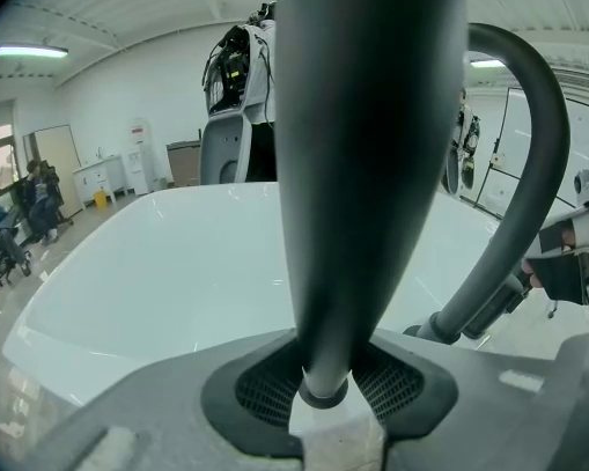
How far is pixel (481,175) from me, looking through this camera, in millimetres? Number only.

2298

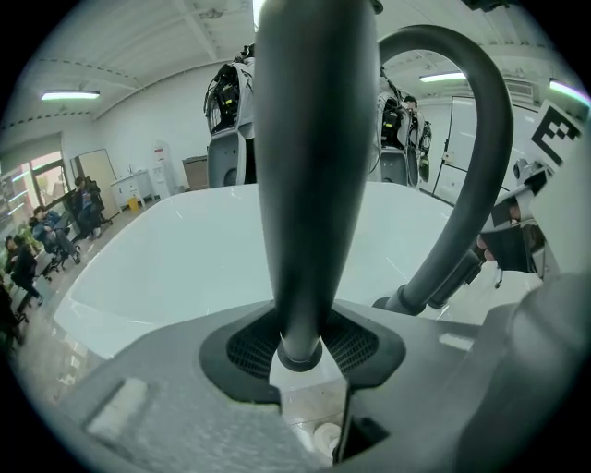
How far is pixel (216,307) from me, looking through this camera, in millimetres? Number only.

550

